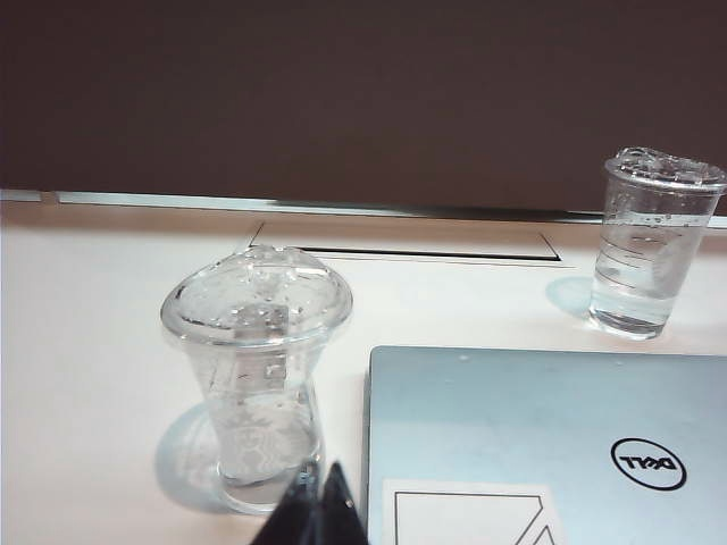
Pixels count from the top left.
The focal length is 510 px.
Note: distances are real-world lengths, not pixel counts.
The Euclidean distance from the spot at (259, 243) to the spot at (381, 371) measures 12.4 inches.
Measured from the camera, the spot at (381, 371) is 14.6 inches away.
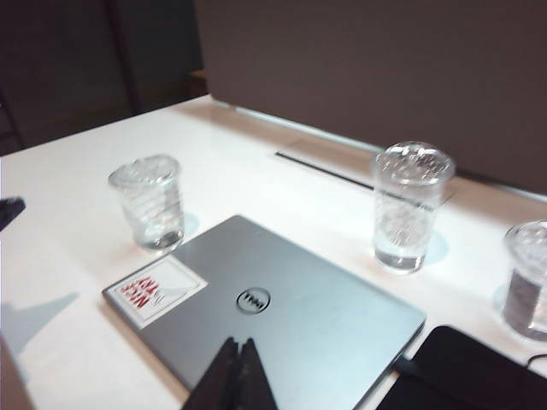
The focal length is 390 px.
The Euclidean distance from the spot at (363, 384) to the spot at (284, 379) measures 2.9 inches.
Measured from the camera, the spot at (363, 384) is 14.2 inches away.
